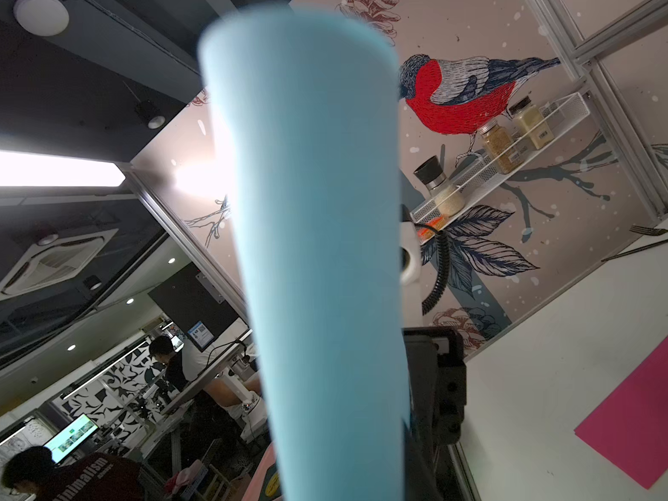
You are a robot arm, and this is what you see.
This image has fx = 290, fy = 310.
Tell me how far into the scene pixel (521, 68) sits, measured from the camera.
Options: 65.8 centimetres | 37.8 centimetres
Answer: 65.8 centimetres
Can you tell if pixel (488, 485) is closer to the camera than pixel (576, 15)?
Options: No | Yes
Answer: Yes
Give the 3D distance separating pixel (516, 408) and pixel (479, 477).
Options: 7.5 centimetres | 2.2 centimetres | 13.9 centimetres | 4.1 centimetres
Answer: 13.9 centimetres
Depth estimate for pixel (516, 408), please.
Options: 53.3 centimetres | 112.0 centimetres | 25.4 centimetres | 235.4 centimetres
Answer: 53.3 centimetres
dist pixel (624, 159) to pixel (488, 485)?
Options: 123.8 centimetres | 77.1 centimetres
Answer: 77.1 centimetres
